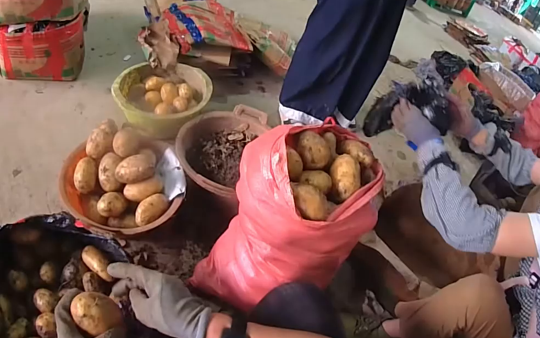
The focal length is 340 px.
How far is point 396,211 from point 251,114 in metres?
0.69

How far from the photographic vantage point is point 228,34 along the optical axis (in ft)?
5.01

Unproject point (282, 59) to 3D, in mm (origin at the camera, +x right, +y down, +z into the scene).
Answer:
(62, -539, 1608)

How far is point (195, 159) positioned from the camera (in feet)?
3.72

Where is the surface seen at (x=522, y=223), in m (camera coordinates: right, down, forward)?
(0.473, 0.115, 0.504)

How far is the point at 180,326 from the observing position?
391 mm

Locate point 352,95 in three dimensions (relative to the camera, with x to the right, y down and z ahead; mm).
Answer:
(366, -326, 1450)

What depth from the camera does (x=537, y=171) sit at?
29.79 inches

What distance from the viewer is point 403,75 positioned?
237.4 cm

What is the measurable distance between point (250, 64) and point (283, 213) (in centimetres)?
121.2

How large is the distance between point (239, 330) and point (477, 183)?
4.336ft

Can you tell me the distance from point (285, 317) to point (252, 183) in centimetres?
25.7

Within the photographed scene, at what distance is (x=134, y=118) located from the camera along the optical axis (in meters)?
1.19

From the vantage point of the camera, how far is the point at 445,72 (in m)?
2.42

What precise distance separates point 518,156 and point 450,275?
1.872ft

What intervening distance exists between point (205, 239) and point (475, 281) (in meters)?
0.78

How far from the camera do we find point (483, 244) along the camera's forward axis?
530 mm

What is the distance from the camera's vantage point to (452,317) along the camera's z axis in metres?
0.58
